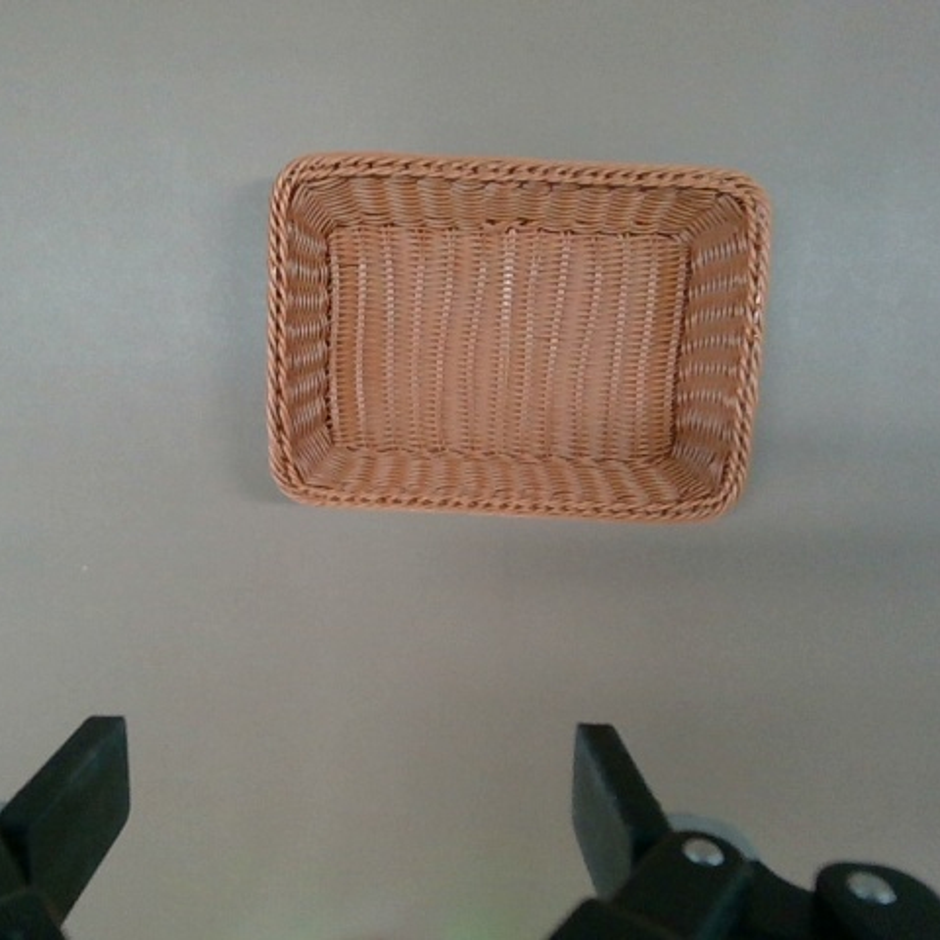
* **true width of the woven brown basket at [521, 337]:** 10 inches
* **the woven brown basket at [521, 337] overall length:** 13 inches
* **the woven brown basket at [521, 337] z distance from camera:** 23 inches
